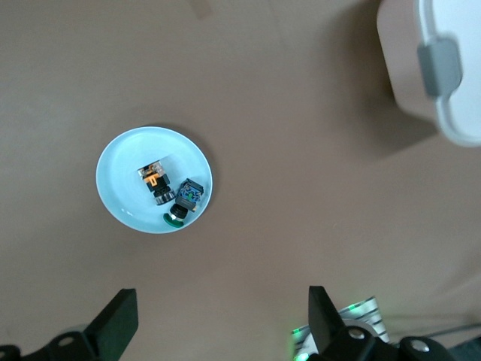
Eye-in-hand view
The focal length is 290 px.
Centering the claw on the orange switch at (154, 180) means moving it one hundred twenty-six millimetres left and forty-two millimetres up.
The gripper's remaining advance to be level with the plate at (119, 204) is three hundred twenty-nine millimetres.
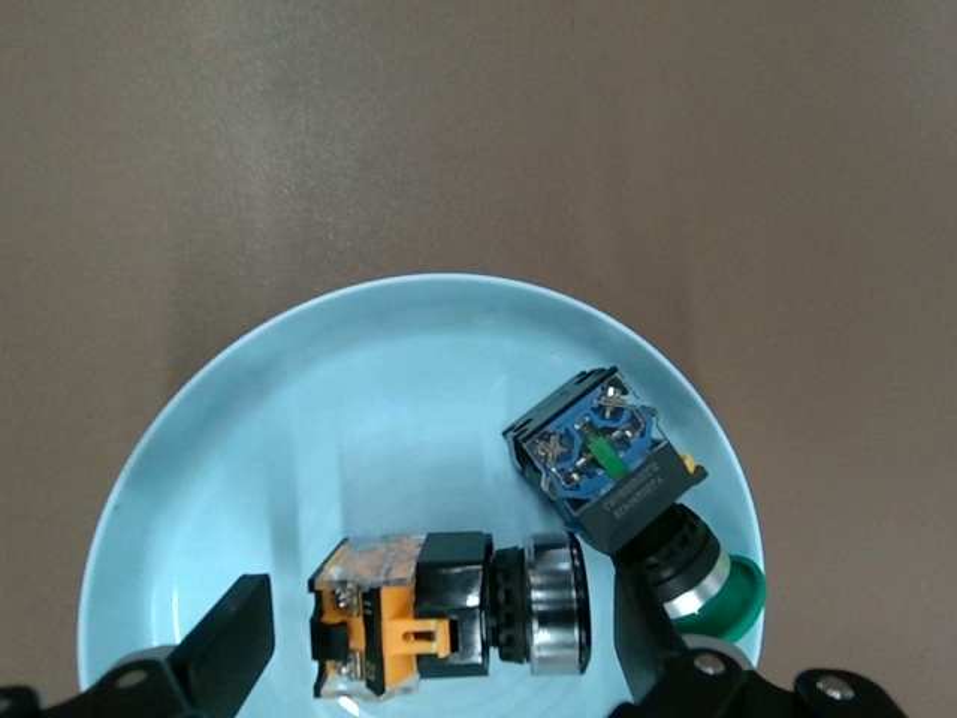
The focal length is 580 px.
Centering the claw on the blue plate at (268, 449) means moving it fifty millimetres left and thirty-nine millimetres up.
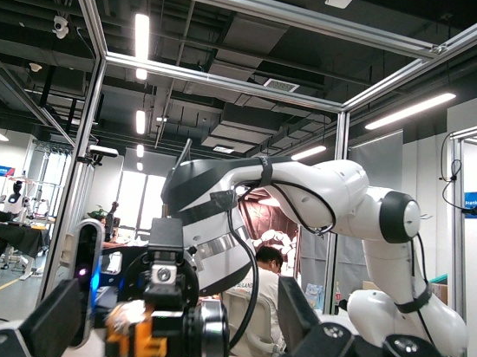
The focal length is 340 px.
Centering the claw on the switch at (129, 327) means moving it thirty-four millimetres left and forty-six millimetres down.
